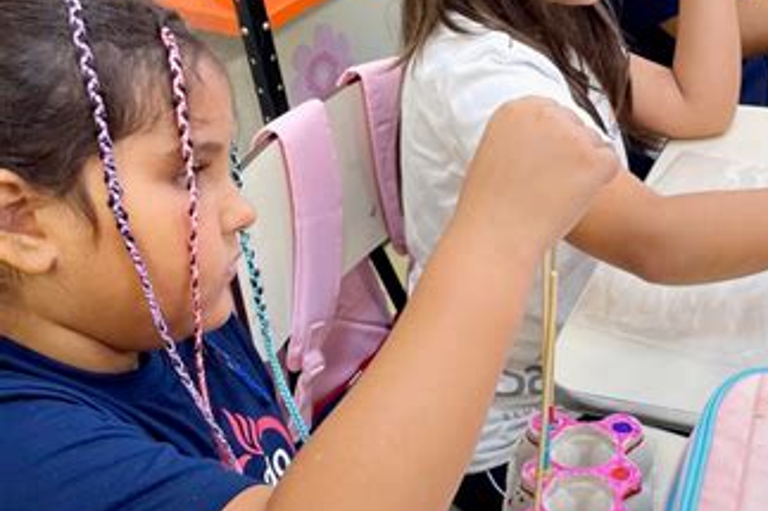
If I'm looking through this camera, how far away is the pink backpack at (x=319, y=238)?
Around 1269 mm.
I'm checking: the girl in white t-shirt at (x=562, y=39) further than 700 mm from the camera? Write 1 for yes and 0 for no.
1
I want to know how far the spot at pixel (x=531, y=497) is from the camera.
Around 978 mm.
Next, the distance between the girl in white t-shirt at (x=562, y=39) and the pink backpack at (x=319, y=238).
Around 262 mm.
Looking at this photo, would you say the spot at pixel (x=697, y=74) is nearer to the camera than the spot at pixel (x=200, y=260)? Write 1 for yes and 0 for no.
0
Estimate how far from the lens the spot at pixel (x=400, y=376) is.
Around 843 mm.
